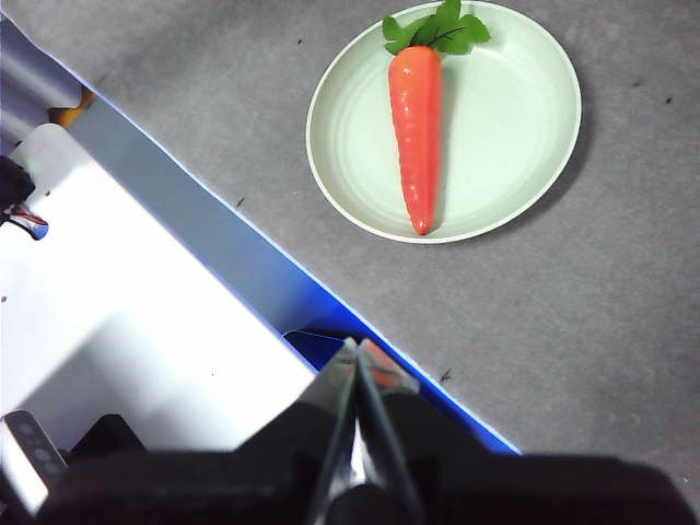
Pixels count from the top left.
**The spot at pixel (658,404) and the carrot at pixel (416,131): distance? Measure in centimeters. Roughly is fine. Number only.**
24

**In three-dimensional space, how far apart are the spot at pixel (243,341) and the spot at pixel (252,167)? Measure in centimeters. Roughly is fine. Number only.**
15

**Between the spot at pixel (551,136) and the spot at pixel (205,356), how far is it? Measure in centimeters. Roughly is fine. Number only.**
31

